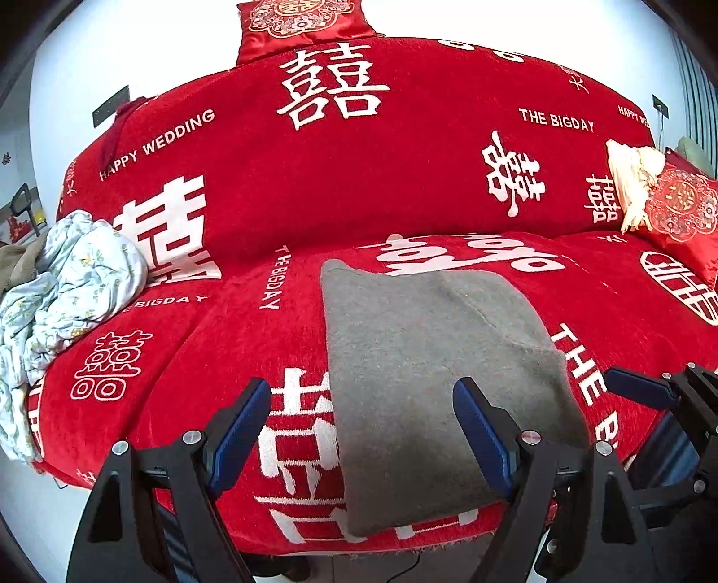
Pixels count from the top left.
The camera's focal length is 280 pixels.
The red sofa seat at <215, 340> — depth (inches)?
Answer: 13.8
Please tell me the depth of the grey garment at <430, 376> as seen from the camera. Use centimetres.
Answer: 20.5
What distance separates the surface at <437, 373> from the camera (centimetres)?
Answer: 20.7
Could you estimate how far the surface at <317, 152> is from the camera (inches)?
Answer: 20.4
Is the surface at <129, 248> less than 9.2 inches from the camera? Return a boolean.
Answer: False
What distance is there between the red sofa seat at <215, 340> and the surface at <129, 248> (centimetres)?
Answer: 45.8
